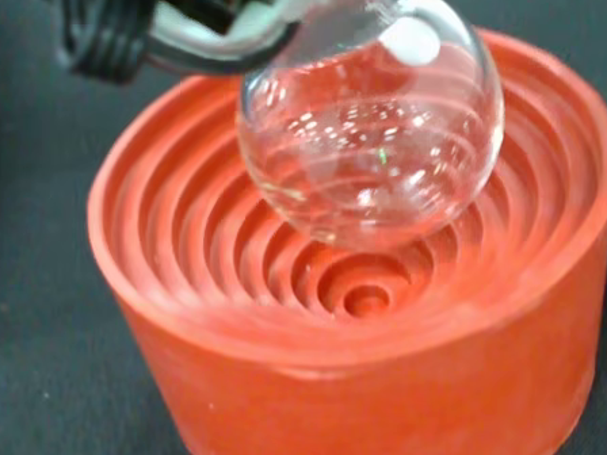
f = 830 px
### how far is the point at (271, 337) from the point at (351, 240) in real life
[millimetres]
Approximately 26 mm.

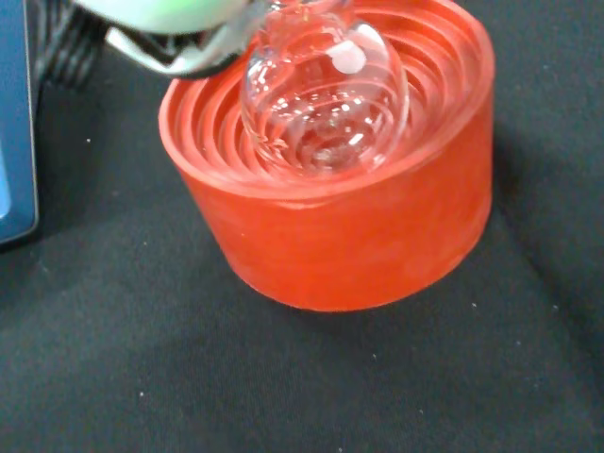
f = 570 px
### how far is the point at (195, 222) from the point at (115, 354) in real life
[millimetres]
Approximately 54 mm.

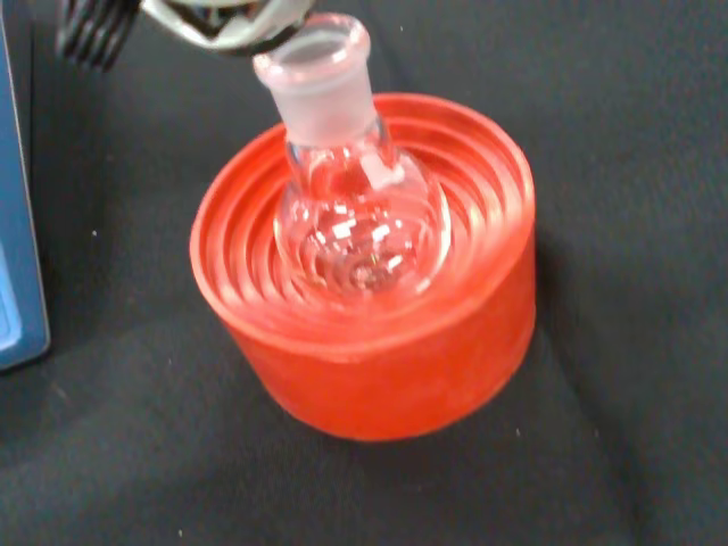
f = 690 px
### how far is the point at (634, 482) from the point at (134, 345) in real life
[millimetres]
Approximately 161 mm.

